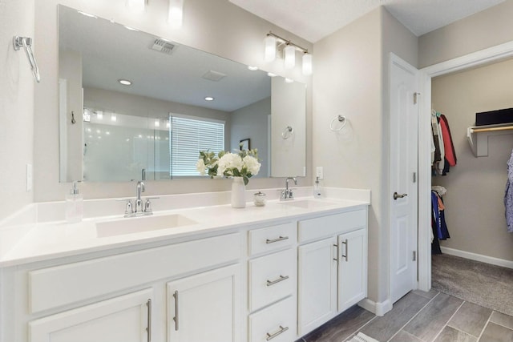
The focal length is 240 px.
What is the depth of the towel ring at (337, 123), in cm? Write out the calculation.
Edge pixels: (330, 123), (346, 123)
Actual span ≈ 14.7 cm
Apparent span = 346 − 330 = 16 px
Depth = focal length × actual span ÷ apparent span = 240 × 14.7 ÷ 16 = 220.5 cm
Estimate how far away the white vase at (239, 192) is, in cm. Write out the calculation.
Edge pixels: (238, 177), (238, 208)
Actual span ≈ 22.2 cm
Apparent span = 208 − 177 = 31 px
Depth = focal length × actual span ÷ apparent span = 240 × 22.2 ÷ 31 = 171.9 cm
